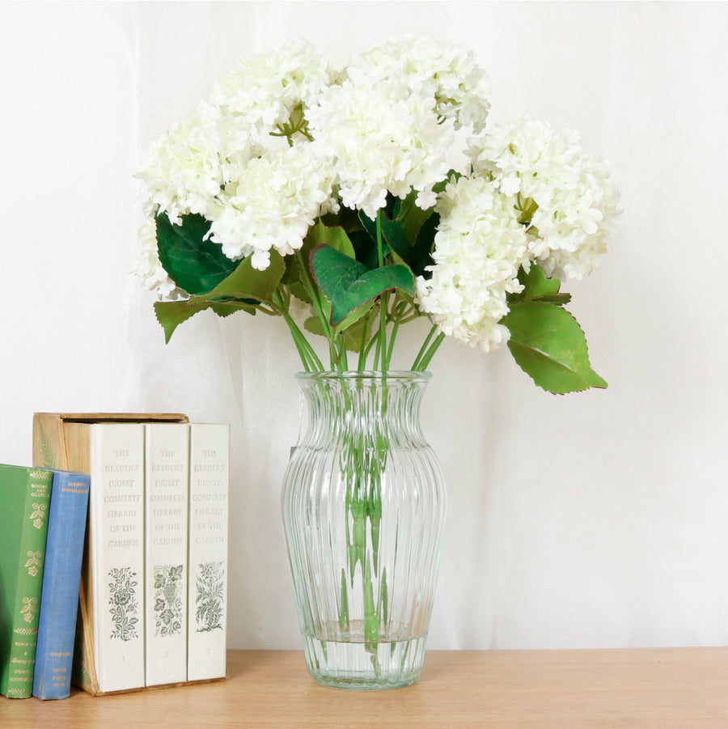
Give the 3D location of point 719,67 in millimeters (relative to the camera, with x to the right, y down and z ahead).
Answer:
(460, -384, 1104)

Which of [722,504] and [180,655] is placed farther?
[722,504]

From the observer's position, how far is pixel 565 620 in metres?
1.06

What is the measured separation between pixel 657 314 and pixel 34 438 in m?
0.76

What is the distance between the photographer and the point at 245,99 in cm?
78

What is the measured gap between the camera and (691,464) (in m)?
1.08

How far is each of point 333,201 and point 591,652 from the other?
0.61 metres

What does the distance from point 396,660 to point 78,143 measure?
705 millimetres

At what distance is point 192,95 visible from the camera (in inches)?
41.0

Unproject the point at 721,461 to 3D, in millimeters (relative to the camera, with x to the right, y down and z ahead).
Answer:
(453, 123, 1083)

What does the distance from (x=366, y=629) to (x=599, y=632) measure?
15.1 inches

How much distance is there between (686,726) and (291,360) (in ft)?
1.88

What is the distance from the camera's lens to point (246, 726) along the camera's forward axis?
2.41 ft

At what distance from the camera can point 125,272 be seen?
1031 mm

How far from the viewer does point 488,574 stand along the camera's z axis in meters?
1.05

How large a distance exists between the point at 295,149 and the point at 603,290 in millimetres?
496

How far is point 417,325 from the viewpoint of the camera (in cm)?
104

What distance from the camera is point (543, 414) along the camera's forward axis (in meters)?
1.07

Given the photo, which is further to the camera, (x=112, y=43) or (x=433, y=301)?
(x=112, y=43)

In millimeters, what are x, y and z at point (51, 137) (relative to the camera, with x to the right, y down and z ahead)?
(-380, -276, 1037)

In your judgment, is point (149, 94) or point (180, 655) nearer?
point (180, 655)
